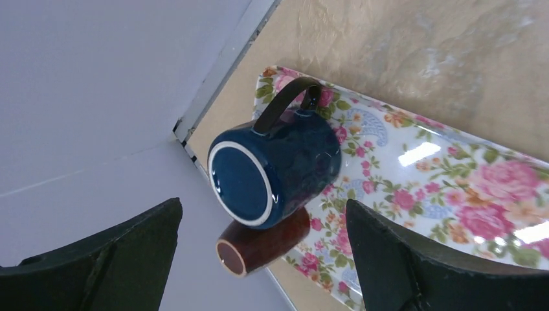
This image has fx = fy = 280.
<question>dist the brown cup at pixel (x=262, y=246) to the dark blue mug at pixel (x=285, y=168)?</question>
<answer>~95mm.</answer>
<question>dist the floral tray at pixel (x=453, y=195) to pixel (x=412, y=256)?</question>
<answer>~154mm.</answer>
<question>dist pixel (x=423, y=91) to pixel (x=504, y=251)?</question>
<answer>~127mm.</answer>
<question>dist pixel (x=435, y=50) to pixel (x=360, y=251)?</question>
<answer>~144mm.</answer>
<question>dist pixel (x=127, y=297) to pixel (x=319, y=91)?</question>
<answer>~193mm.</answer>
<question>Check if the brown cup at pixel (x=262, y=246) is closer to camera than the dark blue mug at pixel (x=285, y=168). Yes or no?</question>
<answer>No.</answer>
